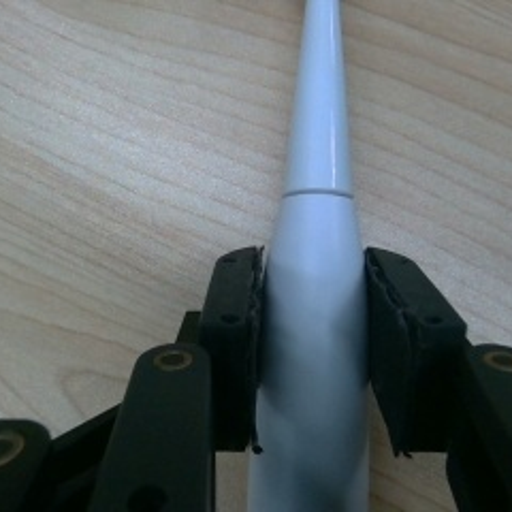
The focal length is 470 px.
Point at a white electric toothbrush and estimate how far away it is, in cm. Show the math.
Position in the image: (312, 214)
Opposite edges: (267, 255), (363, 255)
Apparent span = 363 − 267 = 96 px
Physical span ≈ 1.8 cm
Distance = focal length × physical span ÷ apparent span = 470 × 1.8 ÷ 96 = 8.8 cm
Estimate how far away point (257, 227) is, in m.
0.115
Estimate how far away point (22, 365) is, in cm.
11.3
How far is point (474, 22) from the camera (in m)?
0.119
